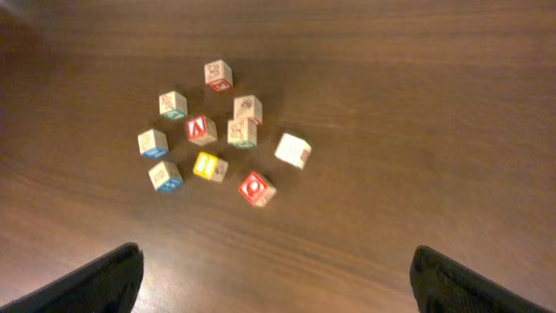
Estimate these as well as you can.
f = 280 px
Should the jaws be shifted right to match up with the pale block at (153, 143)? No.
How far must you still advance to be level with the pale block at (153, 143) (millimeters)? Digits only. 309
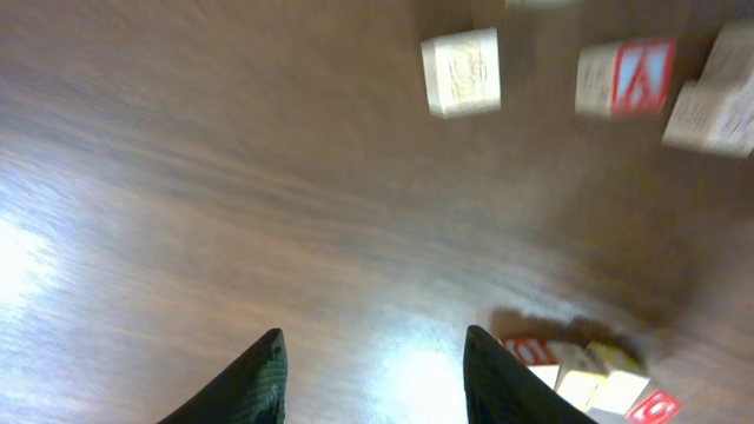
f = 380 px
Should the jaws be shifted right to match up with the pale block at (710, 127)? Yes.
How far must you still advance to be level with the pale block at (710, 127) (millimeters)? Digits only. 130
